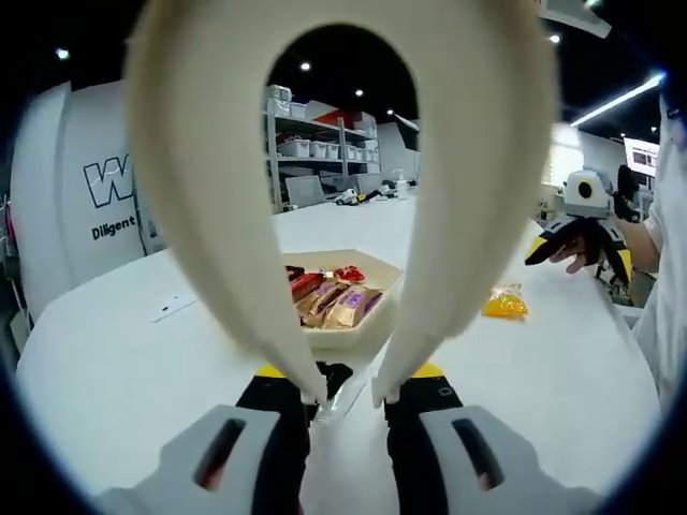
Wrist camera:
Input: Determine the distance from the surface at (202, 322) to the surface at (302, 236). I need it in cm. Roughly is fine.
Output: Somewhere around 39 cm.
Input: Need depth of the surface at (356, 369) from the camera. I need it in cm. Roughly is fine.
Output: It's about 16 cm away.
Input: How far does the surface at (302, 236) lie from the point of view of this shot? I need it in cm. Roughly is fine.
Output: Close to 58 cm.
Input: From where this photo was taken, how far away is the surface at (515, 317)? I need it in cm. Roughly is fine.
Output: I'd say 18 cm.
Input: Quick one: depth of the surface at (202, 322)? I need it in cm. Roughly is fine.
Output: Roughly 22 cm from the viewpoint.
Input: How far back from the lens is the surface at (345, 236)? I need it in cm. Roughly is fine.
Output: Its depth is about 55 cm.
